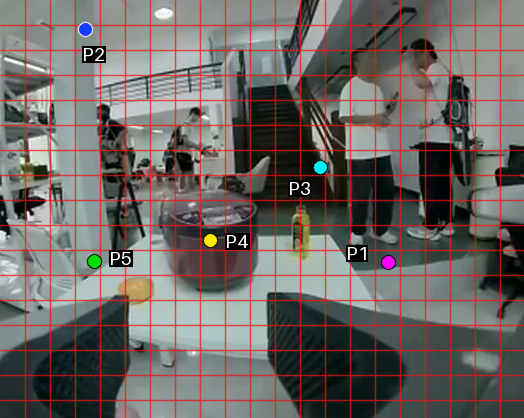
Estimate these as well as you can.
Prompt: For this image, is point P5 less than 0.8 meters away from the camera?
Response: No

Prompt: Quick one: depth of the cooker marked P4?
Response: 0.52 meters

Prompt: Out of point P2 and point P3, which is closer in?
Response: Point P2

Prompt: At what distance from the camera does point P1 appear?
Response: 1.77 meters

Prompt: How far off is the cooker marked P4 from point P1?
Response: 1.66 meters

